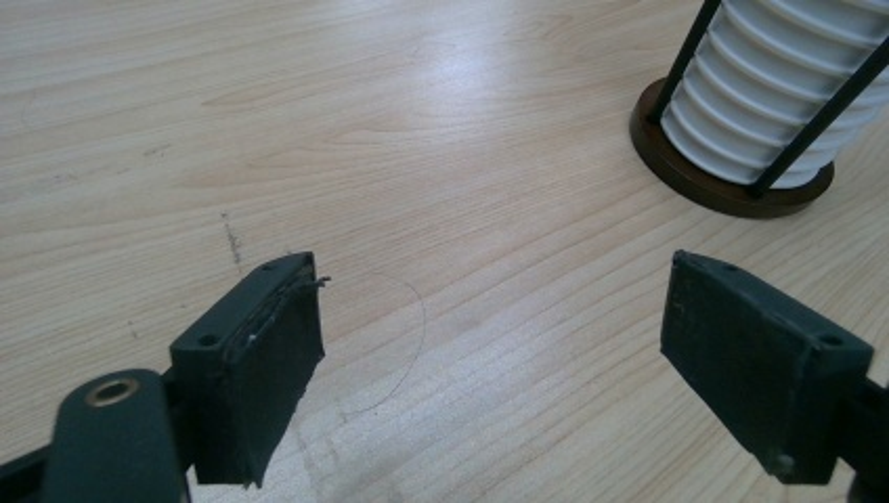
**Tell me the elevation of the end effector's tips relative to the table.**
2.8 inches

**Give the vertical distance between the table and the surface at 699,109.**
1.5 inches

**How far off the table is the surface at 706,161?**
0.7 inches

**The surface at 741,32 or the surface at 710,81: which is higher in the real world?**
the surface at 741,32

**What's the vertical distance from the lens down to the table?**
6.6 inches

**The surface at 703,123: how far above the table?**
1.3 inches

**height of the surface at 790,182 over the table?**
0.7 inches

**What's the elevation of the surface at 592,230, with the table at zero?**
0.0 inches

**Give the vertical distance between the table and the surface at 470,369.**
0.0 inches

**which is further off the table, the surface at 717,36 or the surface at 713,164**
the surface at 717,36

